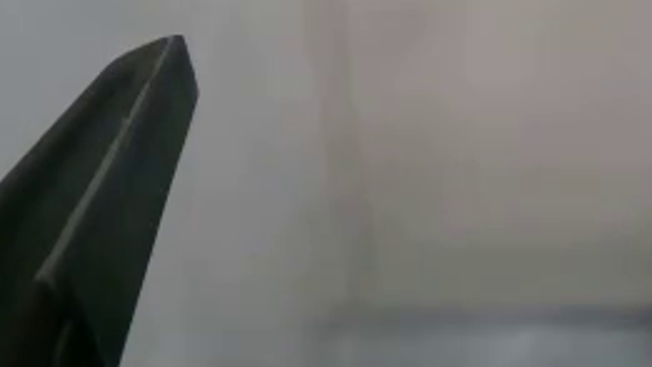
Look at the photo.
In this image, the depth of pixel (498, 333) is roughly 826 mm.
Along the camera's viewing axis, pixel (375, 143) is 604 mm out.
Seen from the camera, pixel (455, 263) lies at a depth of 709 mm.
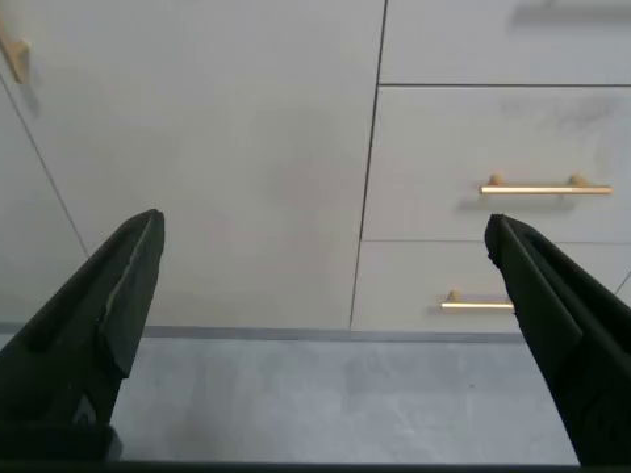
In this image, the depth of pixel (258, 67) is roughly 458 mm.
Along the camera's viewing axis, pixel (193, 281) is 755 mm out.
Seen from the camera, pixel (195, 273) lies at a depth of 734 mm.
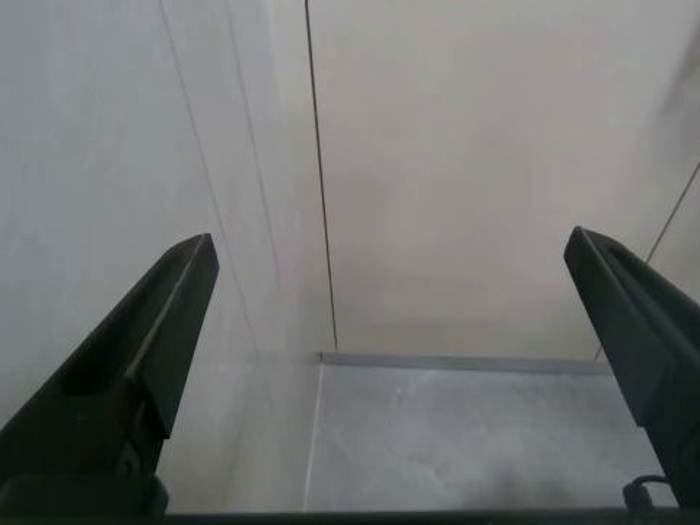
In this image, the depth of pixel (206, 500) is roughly 273 mm.
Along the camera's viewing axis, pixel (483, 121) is 455 mm out.
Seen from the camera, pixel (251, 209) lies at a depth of 340 mm.
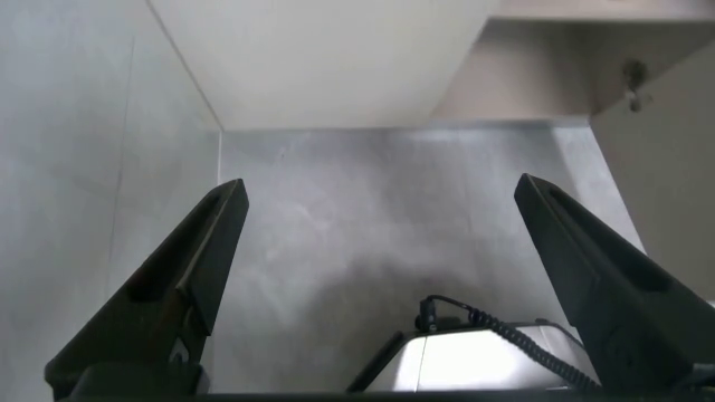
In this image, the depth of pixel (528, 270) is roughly 811 mm.
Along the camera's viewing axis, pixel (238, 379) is 705 mm out.
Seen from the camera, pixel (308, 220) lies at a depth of 785 mm.
